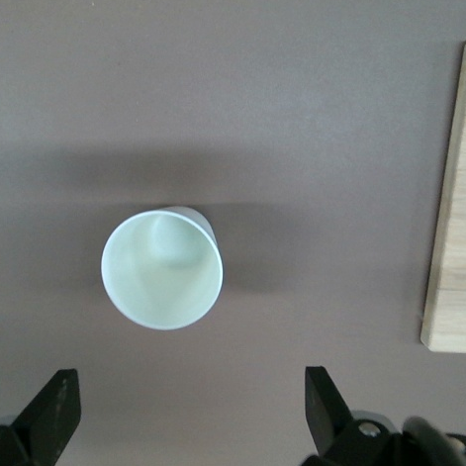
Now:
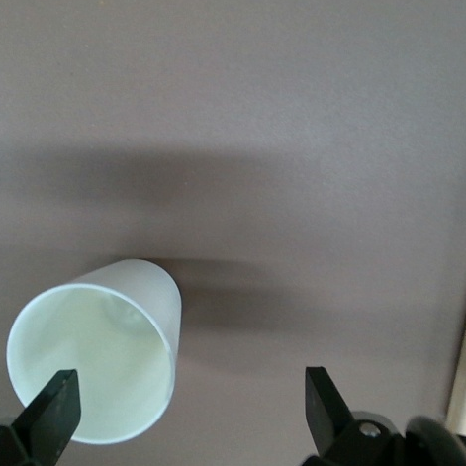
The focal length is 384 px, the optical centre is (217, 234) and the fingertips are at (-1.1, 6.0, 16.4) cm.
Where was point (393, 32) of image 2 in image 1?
[365, 15]
